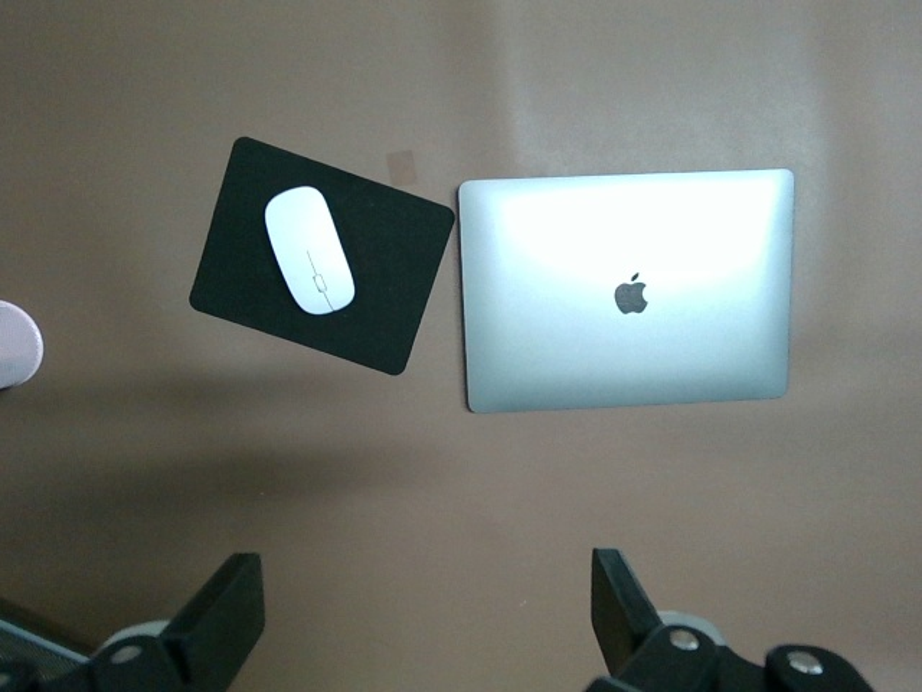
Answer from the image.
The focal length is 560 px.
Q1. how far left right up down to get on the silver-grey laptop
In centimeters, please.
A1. right by 15.1; up by 8.9

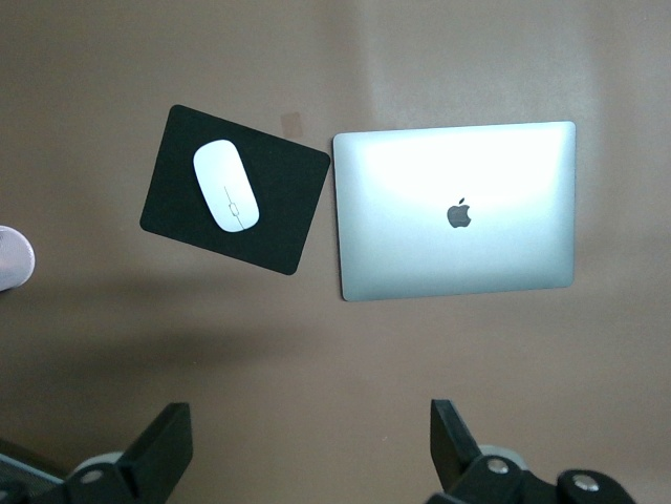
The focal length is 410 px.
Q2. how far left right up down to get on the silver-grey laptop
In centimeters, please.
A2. right by 15.2; up by 8.9

